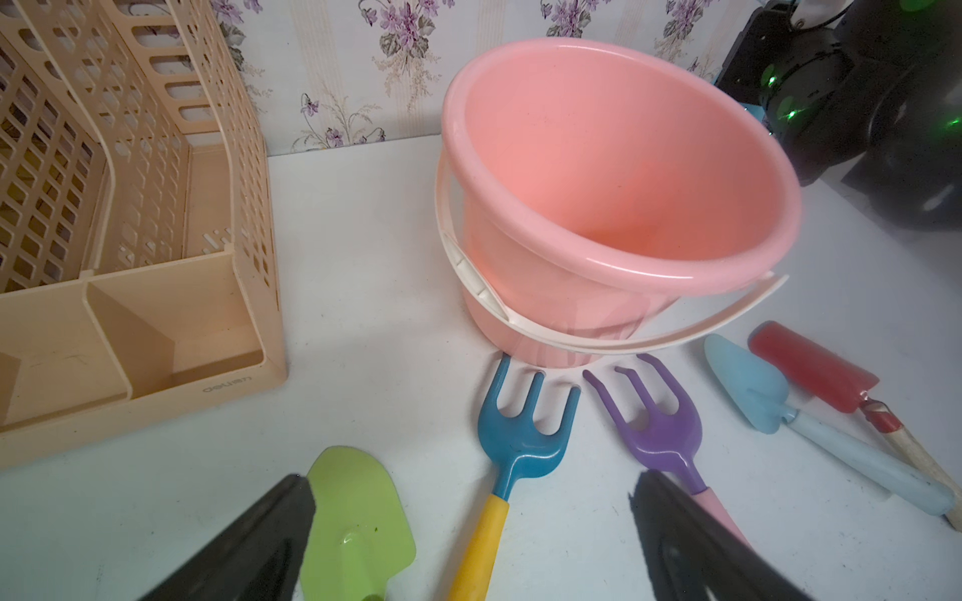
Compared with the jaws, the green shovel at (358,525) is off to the left.
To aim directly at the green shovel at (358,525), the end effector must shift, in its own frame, down.
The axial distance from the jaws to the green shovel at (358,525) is 8 centimeters.
